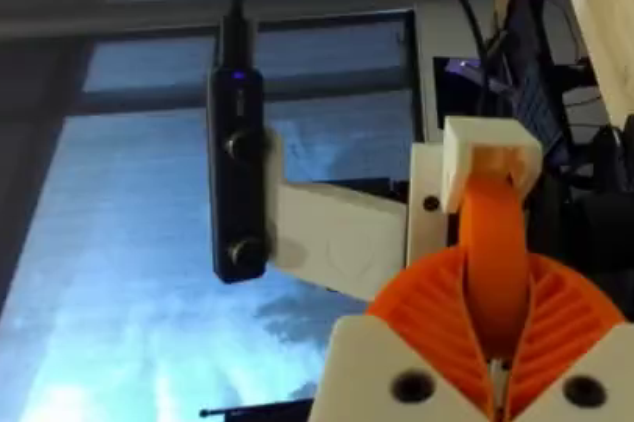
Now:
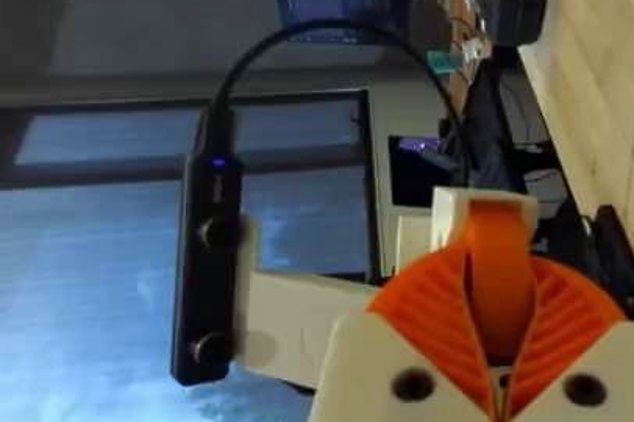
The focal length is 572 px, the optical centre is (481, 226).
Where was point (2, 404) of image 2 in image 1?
[92, 311]
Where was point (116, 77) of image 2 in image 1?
[170, 3]
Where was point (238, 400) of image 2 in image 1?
[299, 319]
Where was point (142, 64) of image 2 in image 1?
out of view
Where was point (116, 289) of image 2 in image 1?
[182, 210]
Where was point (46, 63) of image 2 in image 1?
out of view
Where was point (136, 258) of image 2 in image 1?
[199, 181]
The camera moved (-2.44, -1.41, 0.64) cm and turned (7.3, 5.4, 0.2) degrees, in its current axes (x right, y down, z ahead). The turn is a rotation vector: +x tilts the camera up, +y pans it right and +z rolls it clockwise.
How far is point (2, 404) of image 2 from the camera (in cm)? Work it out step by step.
In image 1: (92, 311)
Lens distortion: small
Without the rotation = (92, 311) rotated by (-7.3, -5.4, -0.2) degrees = (-5, 398)
Disparity in x = -5 - 2 = -7 px, too small to triangulate
Depth: about 151.1 cm
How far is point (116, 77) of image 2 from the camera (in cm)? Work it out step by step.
In image 1: (170, 3)
Lens distortion: small
Without the rotation = (170, 3) rotated by (-7.3, -5.4, -0.2) degrees = (110, 75)
Disparity in x = 110 - 116 = -6 px, too small to triangulate
Depth: about 229.8 cm
